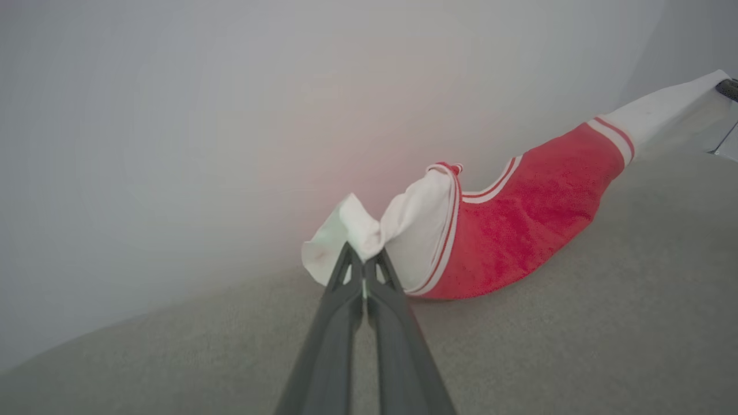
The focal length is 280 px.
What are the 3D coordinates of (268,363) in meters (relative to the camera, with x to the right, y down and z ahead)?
(-0.082, 0.138, 0.232)

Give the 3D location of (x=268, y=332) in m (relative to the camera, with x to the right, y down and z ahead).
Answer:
(-0.090, 0.123, 0.257)

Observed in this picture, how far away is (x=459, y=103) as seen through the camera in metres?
0.336

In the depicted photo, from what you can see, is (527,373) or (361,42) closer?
(527,373)

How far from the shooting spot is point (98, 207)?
0.914ft

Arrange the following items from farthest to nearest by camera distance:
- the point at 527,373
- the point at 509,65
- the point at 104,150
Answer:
the point at 509,65 > the point at 104,150 > the point at 527,373

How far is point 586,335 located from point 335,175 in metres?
0.289

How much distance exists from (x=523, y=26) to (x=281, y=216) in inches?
13.79

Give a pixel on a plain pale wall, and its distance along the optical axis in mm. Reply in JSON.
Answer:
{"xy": [230, 114], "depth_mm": 265}

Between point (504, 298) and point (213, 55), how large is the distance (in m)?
0.339

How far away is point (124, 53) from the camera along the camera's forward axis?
0.211m

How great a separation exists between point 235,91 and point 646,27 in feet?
1.702

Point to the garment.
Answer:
[519,218]

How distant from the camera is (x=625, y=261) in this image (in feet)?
0.981

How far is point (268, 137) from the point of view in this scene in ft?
0.950

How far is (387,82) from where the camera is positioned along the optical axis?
11.51 inches

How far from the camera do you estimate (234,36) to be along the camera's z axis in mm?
228

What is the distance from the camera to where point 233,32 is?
226 mm

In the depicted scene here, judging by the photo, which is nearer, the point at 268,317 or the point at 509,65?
the point at 268,317
